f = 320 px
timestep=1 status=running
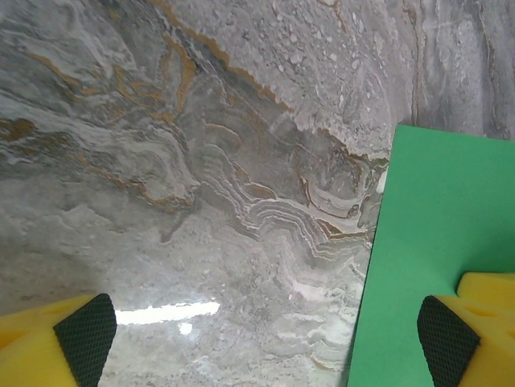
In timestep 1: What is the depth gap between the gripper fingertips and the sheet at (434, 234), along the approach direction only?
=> 9.3 centimetres
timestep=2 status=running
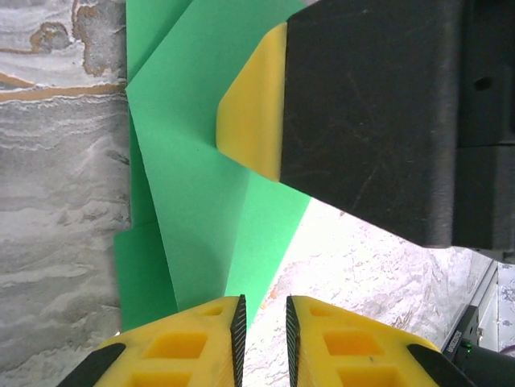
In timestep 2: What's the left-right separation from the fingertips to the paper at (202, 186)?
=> 2.0 centimetres to the left
